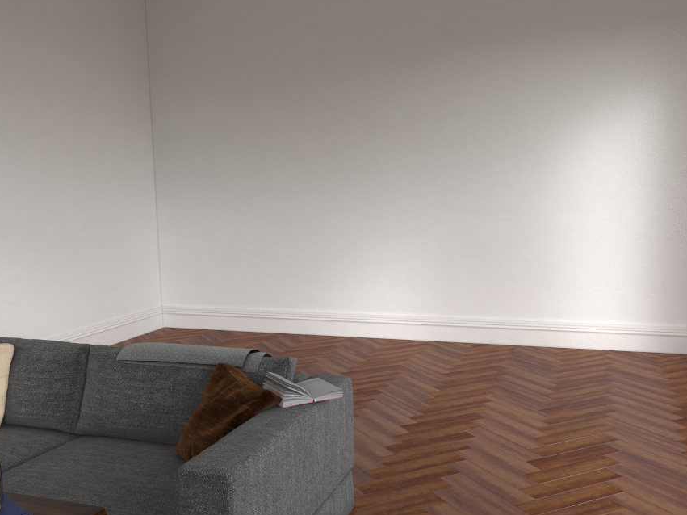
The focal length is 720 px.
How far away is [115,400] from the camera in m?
3.37

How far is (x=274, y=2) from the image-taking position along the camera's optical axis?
7.27m

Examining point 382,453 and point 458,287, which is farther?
point 458,287

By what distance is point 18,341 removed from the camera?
372cm

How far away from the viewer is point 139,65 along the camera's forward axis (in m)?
7.66

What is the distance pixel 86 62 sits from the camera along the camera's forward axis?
6869 mm

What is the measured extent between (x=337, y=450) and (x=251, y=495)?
868 millimetres

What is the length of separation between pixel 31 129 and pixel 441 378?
4086mm

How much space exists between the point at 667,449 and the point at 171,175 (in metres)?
5.68

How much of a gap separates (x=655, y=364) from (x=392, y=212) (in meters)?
2.73

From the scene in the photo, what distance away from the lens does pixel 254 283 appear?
302 inches

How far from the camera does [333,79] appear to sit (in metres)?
7.15

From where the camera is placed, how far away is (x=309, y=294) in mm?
7466

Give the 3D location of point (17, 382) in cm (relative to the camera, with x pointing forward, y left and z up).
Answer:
(357, 165, -63)

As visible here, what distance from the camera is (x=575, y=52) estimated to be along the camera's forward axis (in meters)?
6.40

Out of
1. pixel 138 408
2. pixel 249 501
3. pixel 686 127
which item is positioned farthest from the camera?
pixel 686 127

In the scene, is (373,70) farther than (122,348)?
Yes

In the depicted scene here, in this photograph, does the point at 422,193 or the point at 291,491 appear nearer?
the point at 291,491

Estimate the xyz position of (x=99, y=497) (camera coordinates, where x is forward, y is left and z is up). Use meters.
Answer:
(2.67, 0.92, -0.91)

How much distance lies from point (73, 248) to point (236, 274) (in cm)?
174

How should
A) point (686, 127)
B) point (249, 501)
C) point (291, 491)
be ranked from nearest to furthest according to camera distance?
point (249, 501) < point (291, 491) < point (686, 127)

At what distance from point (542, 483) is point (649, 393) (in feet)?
6.36

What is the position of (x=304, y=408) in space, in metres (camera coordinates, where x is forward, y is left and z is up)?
(2.89, 0.16, -0.61)
